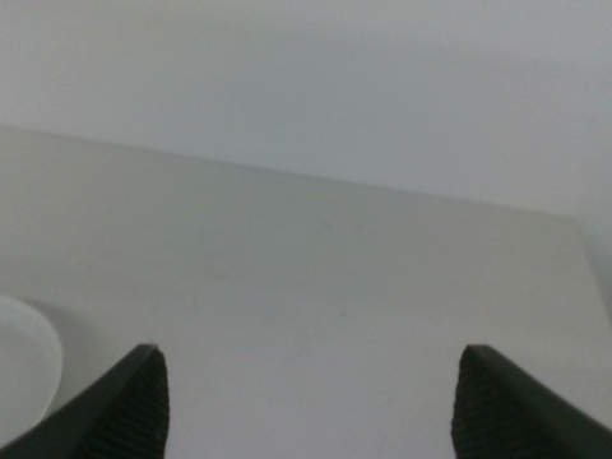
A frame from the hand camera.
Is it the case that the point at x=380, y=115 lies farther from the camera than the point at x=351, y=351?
Yes
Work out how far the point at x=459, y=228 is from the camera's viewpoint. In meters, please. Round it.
0.60
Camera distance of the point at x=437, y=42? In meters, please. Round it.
0.56
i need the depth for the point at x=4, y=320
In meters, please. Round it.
0.43
